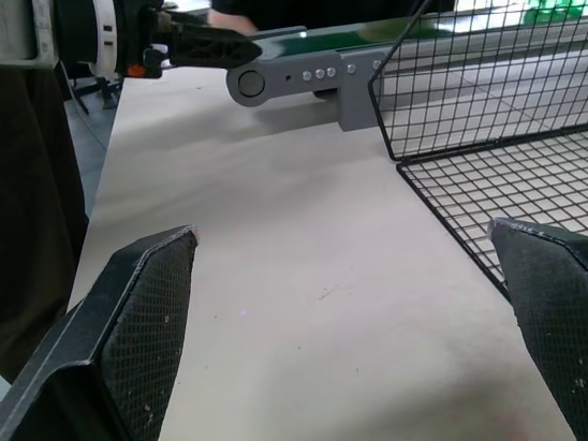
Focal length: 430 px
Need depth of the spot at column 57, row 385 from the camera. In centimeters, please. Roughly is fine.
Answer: Approximately 6 centimetres
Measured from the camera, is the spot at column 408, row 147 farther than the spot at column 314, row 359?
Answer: Yes
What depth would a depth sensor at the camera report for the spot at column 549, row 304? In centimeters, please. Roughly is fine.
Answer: Approximately 8 centimetres
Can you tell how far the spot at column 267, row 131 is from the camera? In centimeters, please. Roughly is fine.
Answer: Approximately 41 centimetres
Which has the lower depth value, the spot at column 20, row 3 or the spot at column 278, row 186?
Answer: The spot at column 20, row 3
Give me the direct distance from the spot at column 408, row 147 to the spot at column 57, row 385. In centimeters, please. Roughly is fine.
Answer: Approximately 33 centimetres
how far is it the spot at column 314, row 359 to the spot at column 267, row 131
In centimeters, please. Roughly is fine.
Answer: Approximately 26 centimetres
